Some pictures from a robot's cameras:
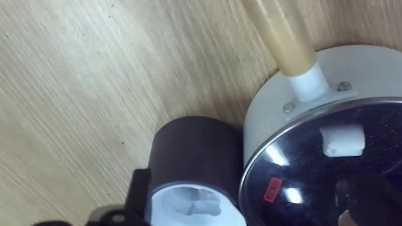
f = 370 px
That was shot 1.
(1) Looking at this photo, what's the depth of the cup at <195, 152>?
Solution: 30 cm.
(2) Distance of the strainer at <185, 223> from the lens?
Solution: 33 cm.
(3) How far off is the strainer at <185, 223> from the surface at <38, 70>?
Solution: 19 cm.
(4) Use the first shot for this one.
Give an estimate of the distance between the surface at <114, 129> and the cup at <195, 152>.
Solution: 10 cm.
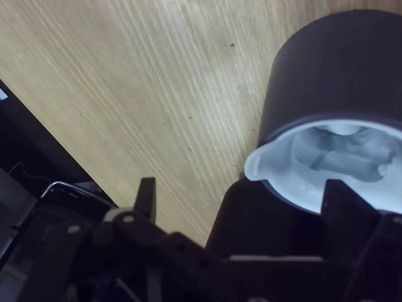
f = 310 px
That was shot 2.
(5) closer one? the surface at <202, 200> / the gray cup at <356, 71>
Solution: The gray cup at <356, 71>.
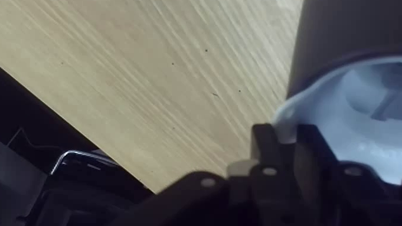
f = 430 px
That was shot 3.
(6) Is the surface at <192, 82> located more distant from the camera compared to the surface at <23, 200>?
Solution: No.
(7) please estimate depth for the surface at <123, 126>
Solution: 41 cm.
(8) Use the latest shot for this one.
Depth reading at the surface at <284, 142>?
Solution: 16 cm.
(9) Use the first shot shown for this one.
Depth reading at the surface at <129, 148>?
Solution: 37 cm.
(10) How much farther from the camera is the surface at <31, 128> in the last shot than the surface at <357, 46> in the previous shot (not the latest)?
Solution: 226 cm.
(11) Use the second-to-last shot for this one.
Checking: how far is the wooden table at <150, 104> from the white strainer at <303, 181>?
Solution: 16 cm.
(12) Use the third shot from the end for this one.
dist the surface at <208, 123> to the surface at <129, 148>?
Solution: 9 cm.
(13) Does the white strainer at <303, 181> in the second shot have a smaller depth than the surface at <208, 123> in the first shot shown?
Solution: Yes.
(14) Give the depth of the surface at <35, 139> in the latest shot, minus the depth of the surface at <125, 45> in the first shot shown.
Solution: 224 cm.
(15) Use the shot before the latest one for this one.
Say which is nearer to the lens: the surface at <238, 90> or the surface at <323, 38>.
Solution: The surface at <323, 38>.
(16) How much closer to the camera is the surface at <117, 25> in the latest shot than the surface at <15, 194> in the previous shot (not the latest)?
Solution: 218 cm.
